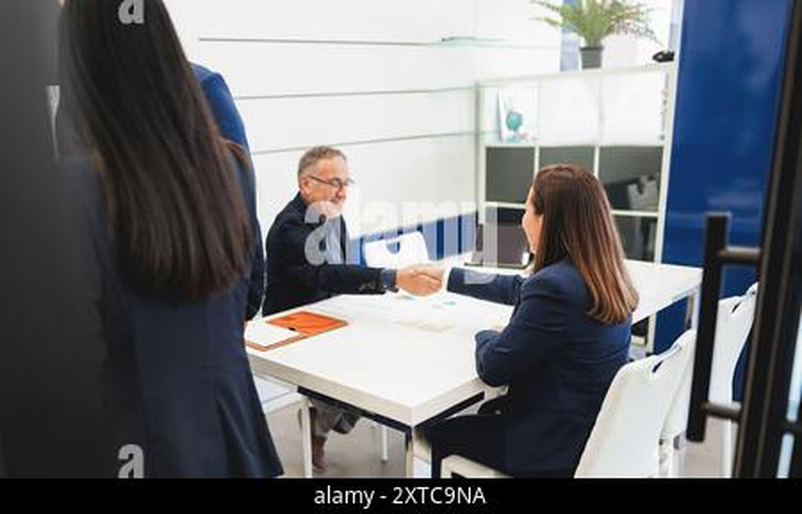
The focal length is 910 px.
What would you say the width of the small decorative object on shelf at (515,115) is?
I'd put it at 0.18 m.
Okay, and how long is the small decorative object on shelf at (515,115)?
0.28 m.
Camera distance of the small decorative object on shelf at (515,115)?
Approximately 4.86 m.
